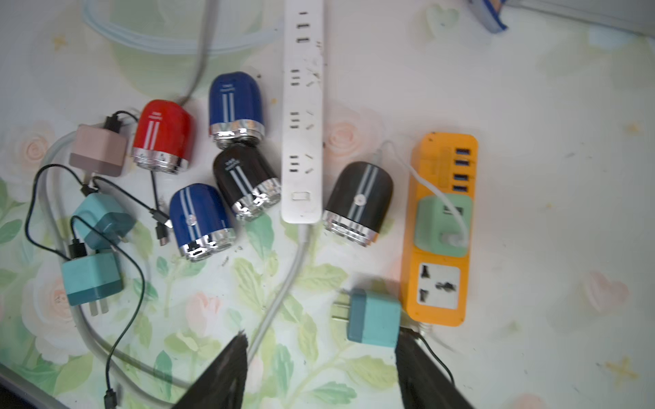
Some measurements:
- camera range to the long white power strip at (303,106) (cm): 22.7
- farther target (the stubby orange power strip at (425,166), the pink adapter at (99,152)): pink adapter
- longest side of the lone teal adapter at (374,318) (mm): 68
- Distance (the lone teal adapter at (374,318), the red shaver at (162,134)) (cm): 26.8
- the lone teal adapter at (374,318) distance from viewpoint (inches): 8.1
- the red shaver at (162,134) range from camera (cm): 23.5
